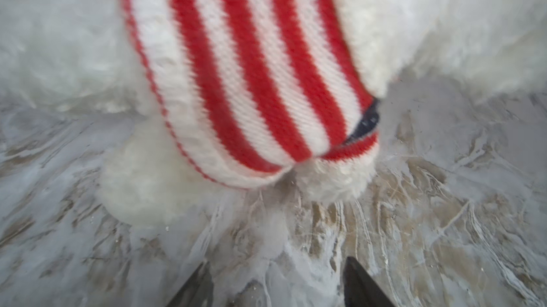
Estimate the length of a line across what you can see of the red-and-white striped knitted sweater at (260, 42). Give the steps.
Actual size ~ 6.8 cm
Edges: (150, 84), (336, 14)
Size in pixels = sqrt((336 - 150)**2 + (84 - 14)**2) = 199 px
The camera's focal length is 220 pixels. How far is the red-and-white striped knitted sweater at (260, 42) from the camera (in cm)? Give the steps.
Distance from the camera = focal length * actual size / size in pixels = 220 * 6.8 / 199 = 7.5 cm
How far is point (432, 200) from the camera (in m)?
0.231
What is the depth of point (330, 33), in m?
0.080
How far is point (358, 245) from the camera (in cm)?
19.7
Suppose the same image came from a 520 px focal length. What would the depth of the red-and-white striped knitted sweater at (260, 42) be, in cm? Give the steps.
Distance from the camera = focal length * actual size / size in pixels = 520 * 6.8 / 199 = 17.8 cm
